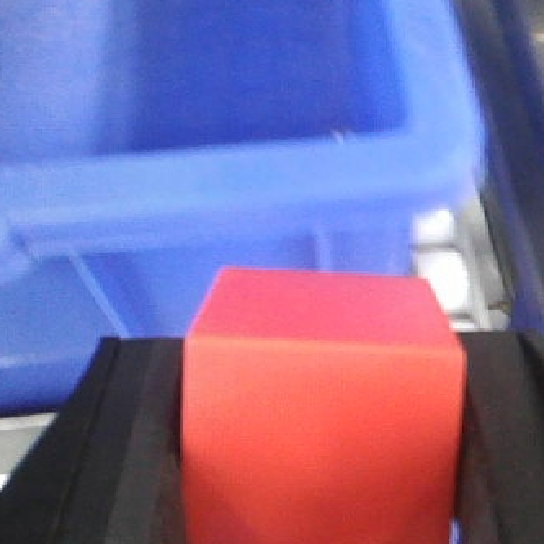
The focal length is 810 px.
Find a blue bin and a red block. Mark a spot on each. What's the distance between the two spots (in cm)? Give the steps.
Blue bin: at (123, 51), depth ≈ 45.2 cm
Red block: at (325, 378), depth ≈ 9.4 cm
Difference across the image ≈ 14.3 cm
Depth difference = 45.2 - 9.4 = 35.8 cm
Total distance = sqrt(difference across the image^2 + depth difference^2) = sqrt(14.3^2 + 35.8^2) = 38.6 cm
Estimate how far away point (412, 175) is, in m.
0.20
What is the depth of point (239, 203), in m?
0.20
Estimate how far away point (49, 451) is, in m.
0.08
